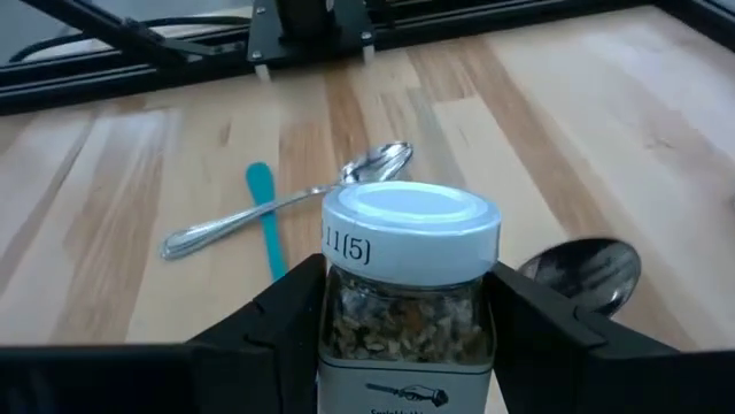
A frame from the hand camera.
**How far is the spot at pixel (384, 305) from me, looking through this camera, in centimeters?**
about 8.2 cm

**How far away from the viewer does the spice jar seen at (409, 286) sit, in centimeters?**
about 8.0 cm

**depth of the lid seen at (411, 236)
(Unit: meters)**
about 0.077 m

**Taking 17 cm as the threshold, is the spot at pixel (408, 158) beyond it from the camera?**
yes

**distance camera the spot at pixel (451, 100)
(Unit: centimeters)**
about 32.3 cm

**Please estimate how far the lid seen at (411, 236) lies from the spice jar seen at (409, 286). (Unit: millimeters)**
about 12 mm

